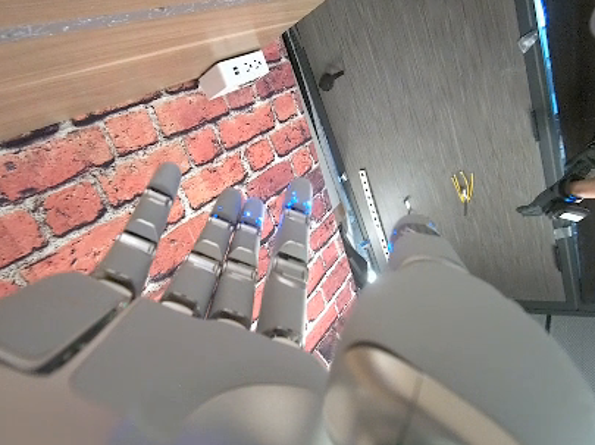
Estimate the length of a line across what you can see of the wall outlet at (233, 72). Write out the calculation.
Real span ≈ 15.3 cm
Endpoints: (198, 88), (265, 59)
Span in pixels = √((265 - 198)² + (88 - 59)²) = 73 px
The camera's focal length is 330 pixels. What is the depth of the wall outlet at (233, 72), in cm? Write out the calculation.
Depth = focal length × real span / span in pixels = 330 × 15.3 / 73 = 69.2 cm
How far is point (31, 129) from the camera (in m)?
0.47
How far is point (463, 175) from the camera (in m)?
1.69
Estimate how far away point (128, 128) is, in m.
0.58
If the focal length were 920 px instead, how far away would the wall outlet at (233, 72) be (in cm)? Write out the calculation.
Depth = focal length × real span / span in pixels = 920 × 15.3 / 73 = 192.8 cm
